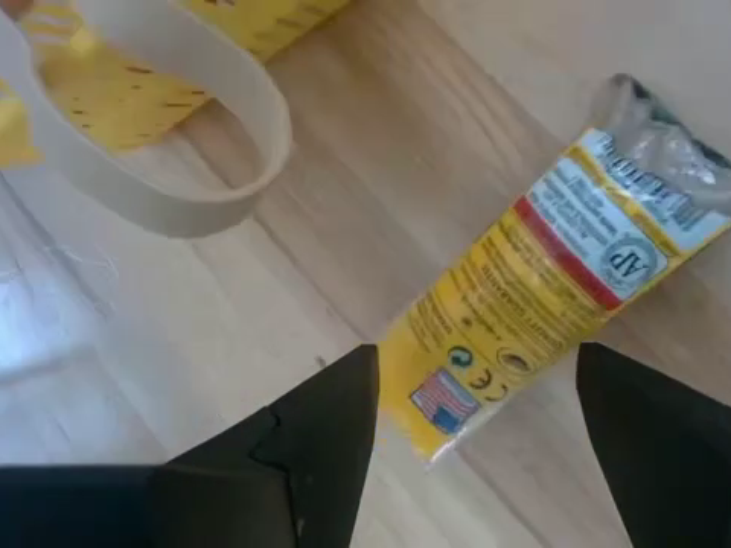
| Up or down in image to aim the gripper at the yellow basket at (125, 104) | up |
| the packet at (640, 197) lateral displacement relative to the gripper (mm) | right 28 |
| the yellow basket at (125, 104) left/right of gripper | left |
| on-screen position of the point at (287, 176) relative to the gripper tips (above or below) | above |
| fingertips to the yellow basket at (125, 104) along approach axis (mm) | 35 |
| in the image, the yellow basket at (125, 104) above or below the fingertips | above |
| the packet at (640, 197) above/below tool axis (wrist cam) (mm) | up 38 |
